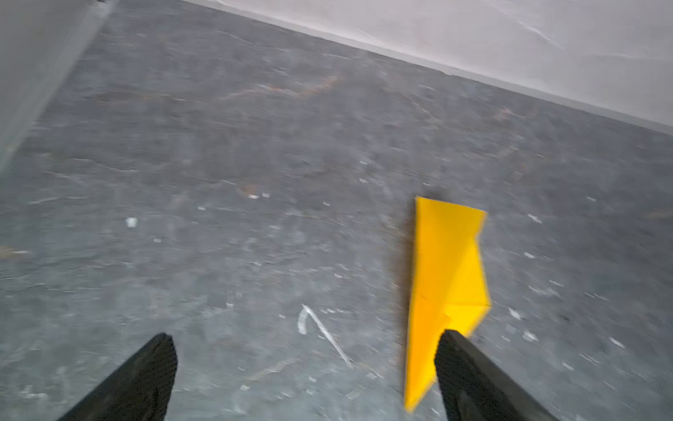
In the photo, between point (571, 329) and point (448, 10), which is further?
point (448, 10)

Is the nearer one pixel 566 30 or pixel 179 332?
pixel 179 332

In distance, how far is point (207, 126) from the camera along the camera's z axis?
0.342m

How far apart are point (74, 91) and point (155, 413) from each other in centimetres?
40.4

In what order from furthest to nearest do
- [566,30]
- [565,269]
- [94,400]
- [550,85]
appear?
[550,85], [566,30], [565,269], [94,400]

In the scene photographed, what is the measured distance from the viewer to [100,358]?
0.805 ft

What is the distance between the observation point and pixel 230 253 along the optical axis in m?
0.302

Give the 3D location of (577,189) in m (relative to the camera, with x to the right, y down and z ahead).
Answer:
(0.342, -0.030, 0.451)

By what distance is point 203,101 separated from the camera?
1.154 ft

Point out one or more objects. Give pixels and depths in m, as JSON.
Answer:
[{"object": "paper plane", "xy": [445, 273], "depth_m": 0.316}]

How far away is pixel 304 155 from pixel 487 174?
25.6 cm

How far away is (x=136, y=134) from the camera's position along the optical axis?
0.316m

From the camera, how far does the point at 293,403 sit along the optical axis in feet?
0.904

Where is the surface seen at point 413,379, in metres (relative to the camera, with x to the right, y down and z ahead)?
(0.072, 0.151, 0.300)

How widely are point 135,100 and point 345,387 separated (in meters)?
0.390

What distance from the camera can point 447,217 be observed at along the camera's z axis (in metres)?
0.344

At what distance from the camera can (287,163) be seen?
1.154ft

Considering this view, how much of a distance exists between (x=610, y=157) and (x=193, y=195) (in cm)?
61.3
